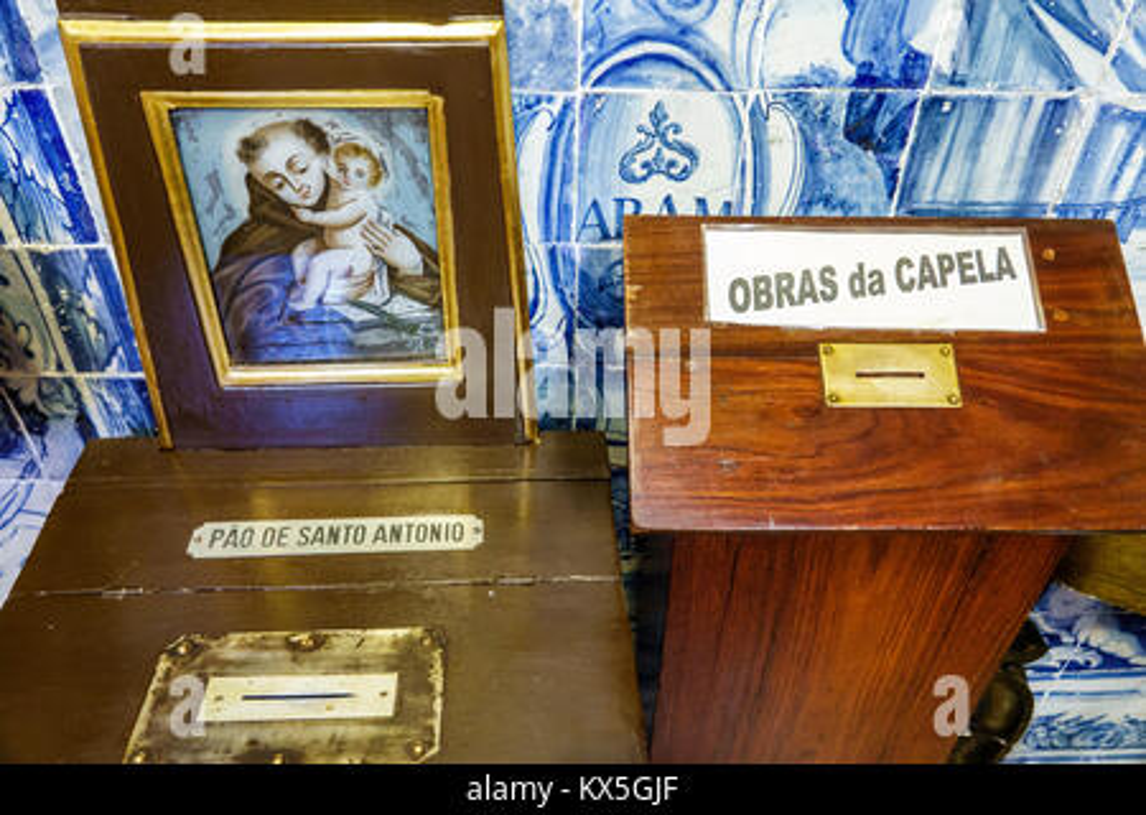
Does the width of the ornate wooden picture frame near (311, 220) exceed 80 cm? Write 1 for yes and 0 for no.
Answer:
0
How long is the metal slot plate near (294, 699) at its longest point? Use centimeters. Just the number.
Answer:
19.5
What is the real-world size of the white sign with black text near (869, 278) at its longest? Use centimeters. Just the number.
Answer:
22.6
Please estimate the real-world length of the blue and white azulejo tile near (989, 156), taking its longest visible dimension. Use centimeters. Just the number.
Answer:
13.5
